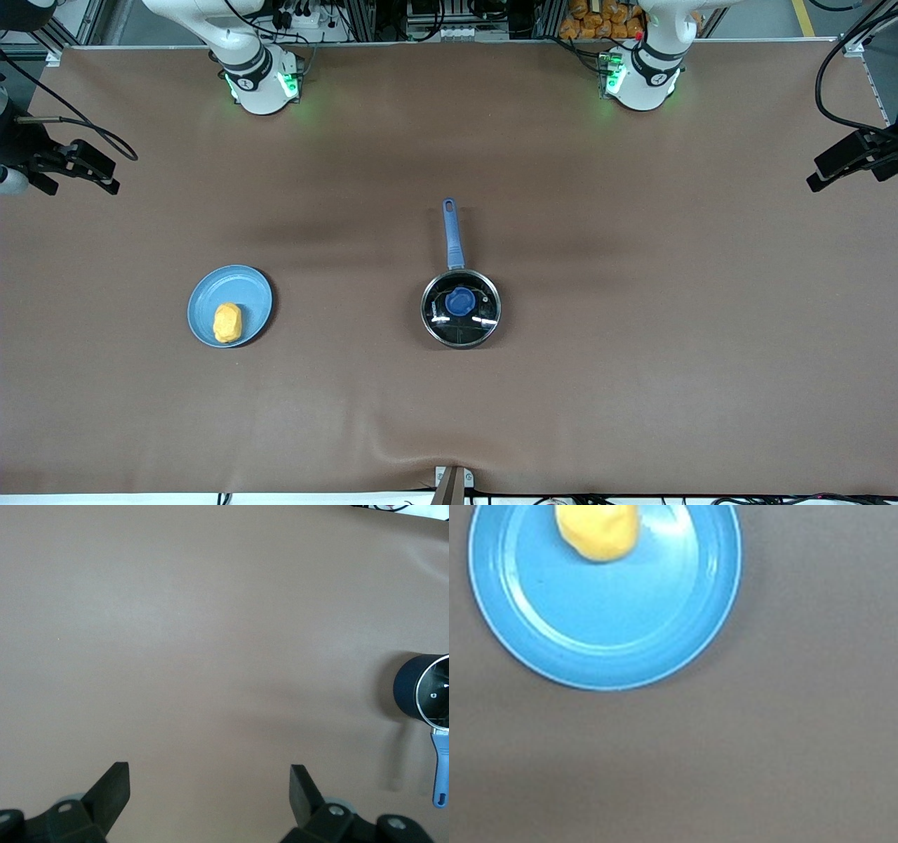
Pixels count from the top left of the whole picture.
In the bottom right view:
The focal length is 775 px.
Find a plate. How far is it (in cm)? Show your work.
Pixel: (659, 602)
Opposite edges: (468, 552), (741, 552)
Size in pixels = 741 - 468 = 273 px
Physical size: about 19.9 cm
Distance = focal length * physical size / size in pixels = 775 * 19.9 / 273 = 56.5 cm
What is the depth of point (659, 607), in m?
0.580
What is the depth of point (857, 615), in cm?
58.8
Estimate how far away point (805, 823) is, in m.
0.598
